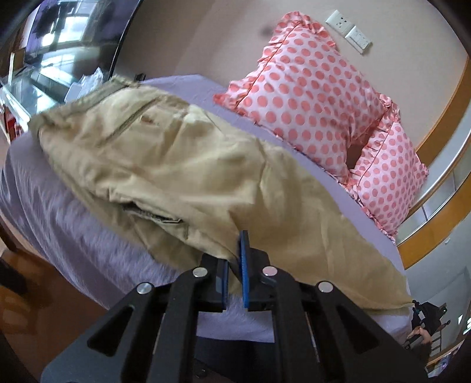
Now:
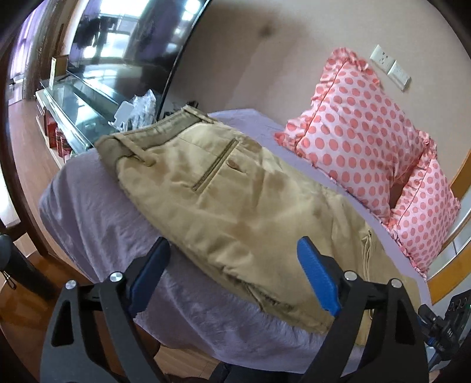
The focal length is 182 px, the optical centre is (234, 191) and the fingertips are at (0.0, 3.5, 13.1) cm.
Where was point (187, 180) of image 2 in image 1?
[95, 137]
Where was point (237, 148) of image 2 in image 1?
[157, 106]
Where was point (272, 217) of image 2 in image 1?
[180, 164]
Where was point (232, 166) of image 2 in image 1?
[146, 121]
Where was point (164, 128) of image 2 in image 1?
[90, 98]
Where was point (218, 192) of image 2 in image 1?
[123, 145]
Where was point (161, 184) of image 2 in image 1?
[70, 142]
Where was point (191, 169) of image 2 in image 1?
[103, 128]
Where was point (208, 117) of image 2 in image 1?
[134, 83]
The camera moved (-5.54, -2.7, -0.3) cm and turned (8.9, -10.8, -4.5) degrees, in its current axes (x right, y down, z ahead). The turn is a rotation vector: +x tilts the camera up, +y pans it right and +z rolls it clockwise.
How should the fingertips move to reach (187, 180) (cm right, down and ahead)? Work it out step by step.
In image 1: (95, 137)
Lens distortion: too large to triangulate
Depth ≈ 15.3 cm
Right of the camera ≈ -4.1 cm
Down from the camera ≈ -1.0 cm
Offset = (right, down, depth) − fingertips = (-4.1, -1.0, 15.3) − (0.0, 3.5, 13.1) = (-4.1, -4.5, 2.2) cm
Would the fingertips close on that exact spot? no
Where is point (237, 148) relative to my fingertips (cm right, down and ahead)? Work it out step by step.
In image 1: (157, 106)
Lens distortion: too large to triangulate
Depth ≈ 22.8 cm
Right of the camera = (x − centre x) × depth ÷ focal length = (237 − 234) × 22.8 ÷ 182 = 0.4 cm
Down from the camera = (y − centre y) × depth ÷ focal length = (148 − 191) × 22.8 ÷ 182 = -5.4 cm
Offset = (right, down, depth) − fingertips = (0.4, -5.4, 22.8) − (0.0, 3.5, 13.1) = (0.4, -8.9, 9.7) cm
Would the fingertips close on that exact spot? no
